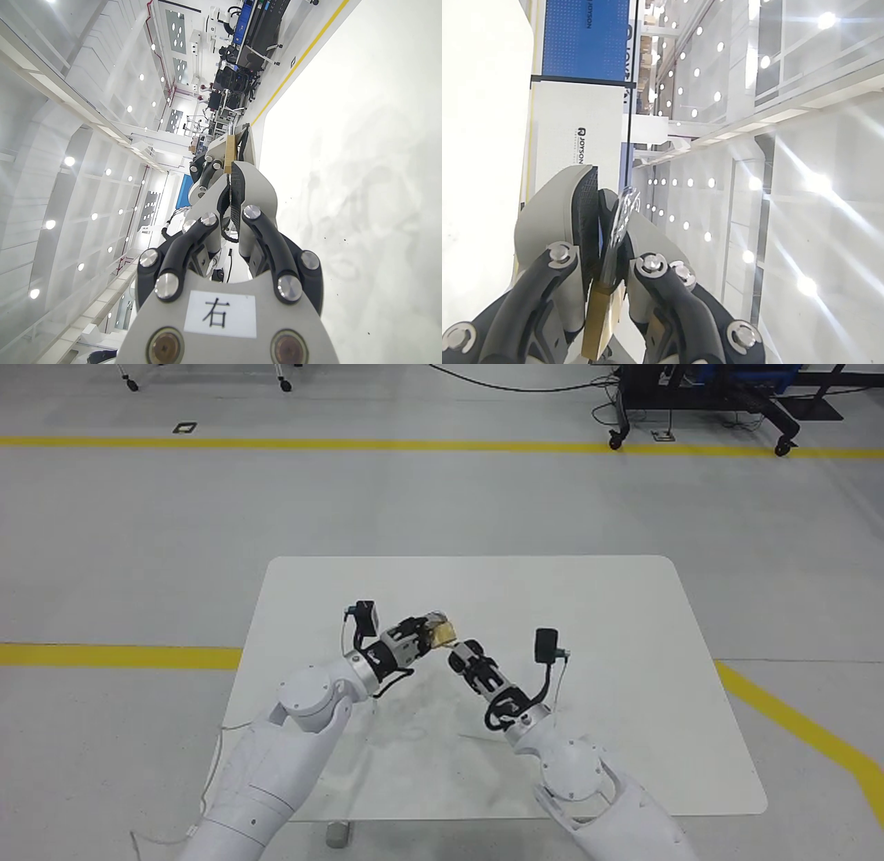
From where this photo was taken, how far away is the lock at (599, 317)?
=> approx. 0.11 metres
Using depth, how far is the lock at (599, 317) from the spot at pixel (850, 227)?
=> approx. 4.74 metres
Where along the depth axis is the spot at pixel (825, 309), counting from the camera?
=> approx. 4.28 metres
